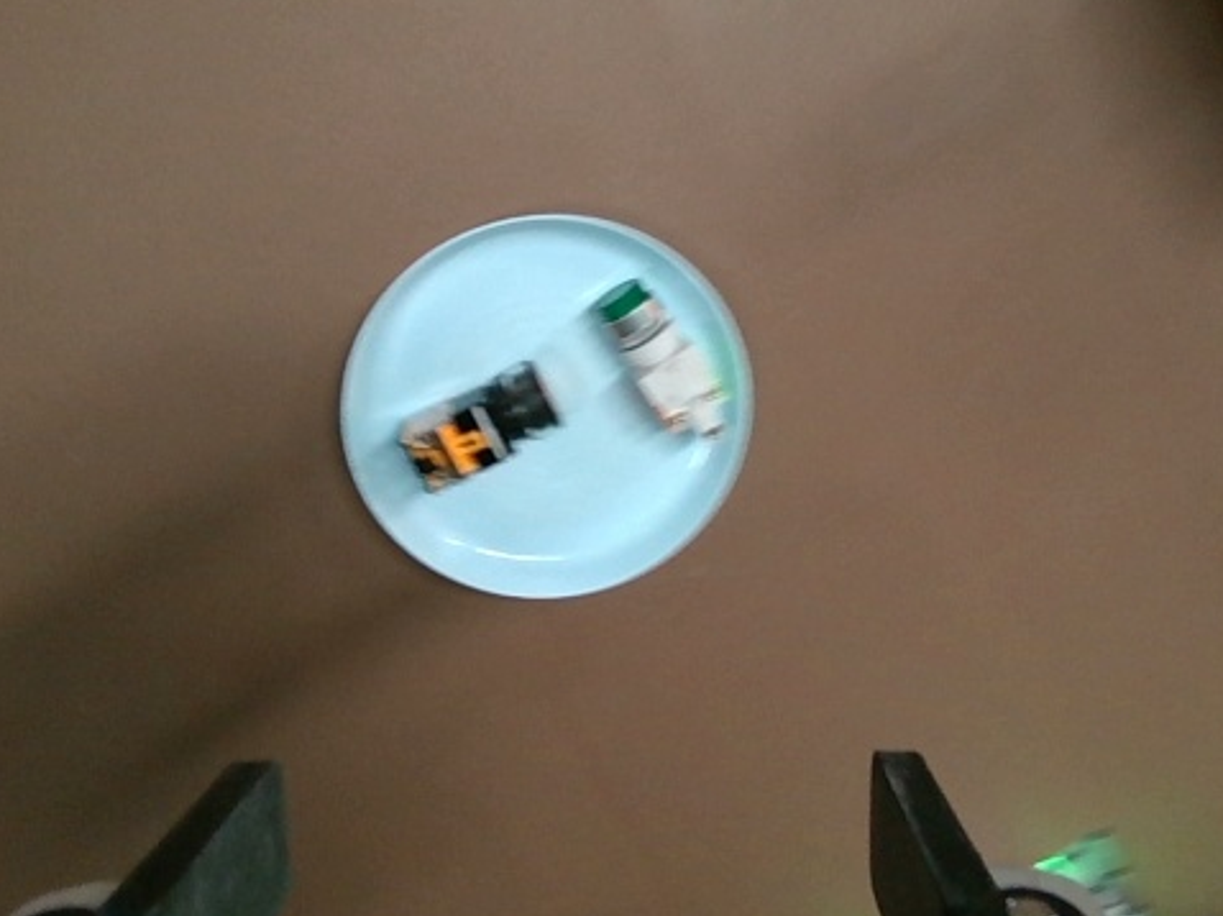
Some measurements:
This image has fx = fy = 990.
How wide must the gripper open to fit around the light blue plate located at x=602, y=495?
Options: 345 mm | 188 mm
188 mm

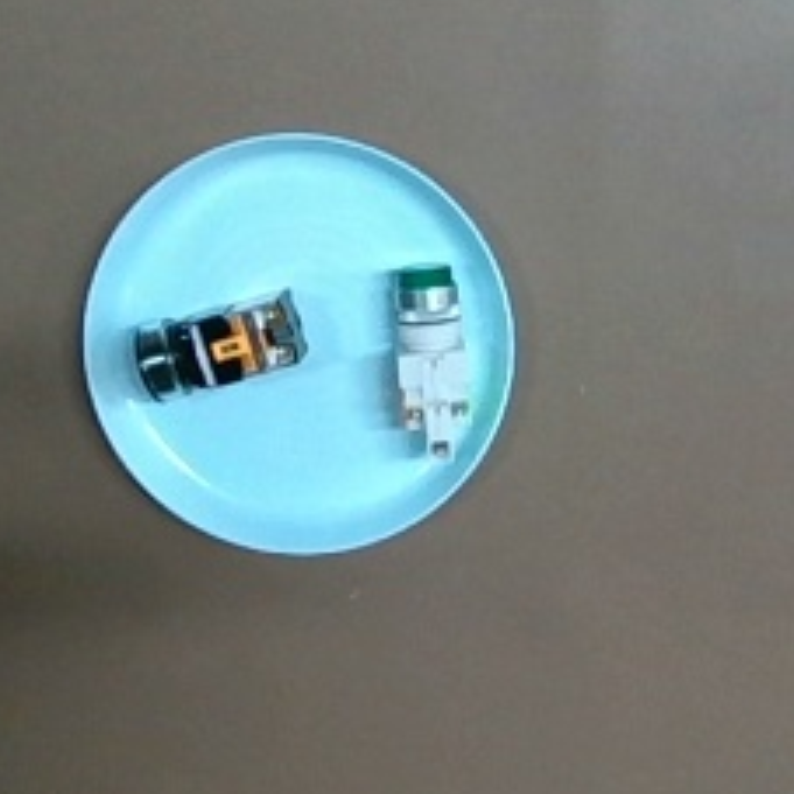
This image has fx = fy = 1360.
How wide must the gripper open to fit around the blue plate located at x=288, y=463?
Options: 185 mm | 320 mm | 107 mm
185 mm

